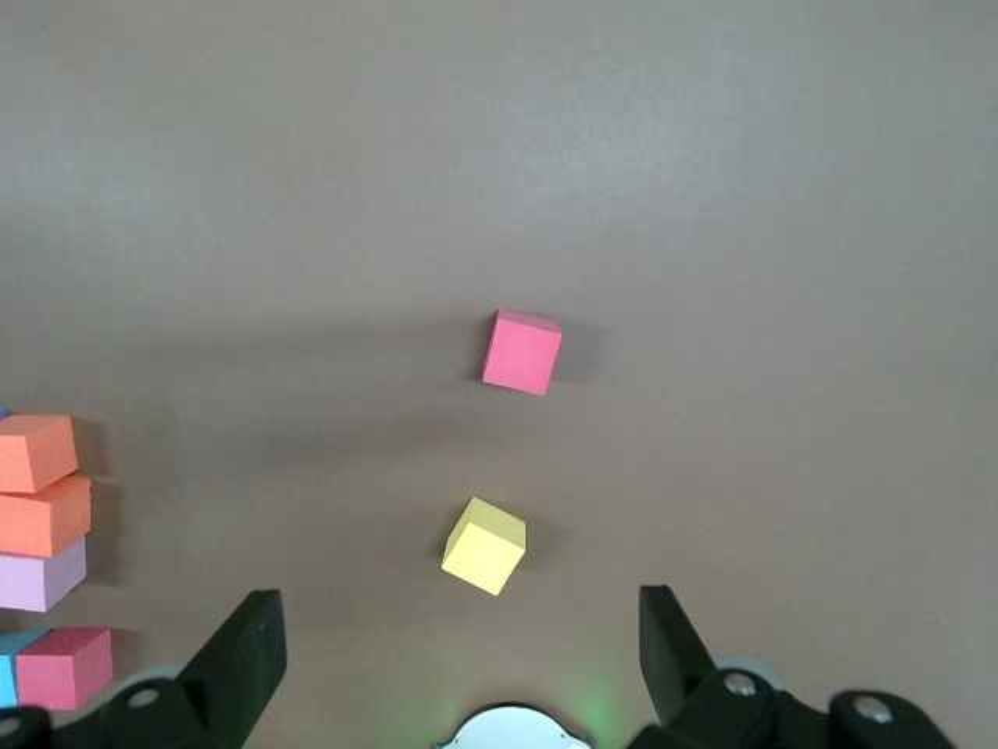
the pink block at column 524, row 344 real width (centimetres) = 6
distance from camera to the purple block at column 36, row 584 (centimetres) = 61
